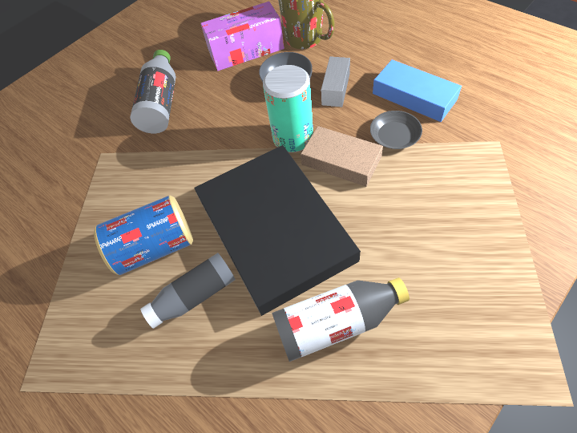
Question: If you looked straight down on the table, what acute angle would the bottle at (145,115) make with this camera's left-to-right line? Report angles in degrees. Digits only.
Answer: 89

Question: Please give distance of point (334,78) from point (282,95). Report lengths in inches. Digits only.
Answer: 7

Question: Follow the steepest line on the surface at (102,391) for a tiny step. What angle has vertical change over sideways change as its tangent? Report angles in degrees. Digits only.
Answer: 5

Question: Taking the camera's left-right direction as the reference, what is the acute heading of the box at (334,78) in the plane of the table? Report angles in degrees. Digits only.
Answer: 77

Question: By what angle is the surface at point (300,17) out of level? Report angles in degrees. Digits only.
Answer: 88

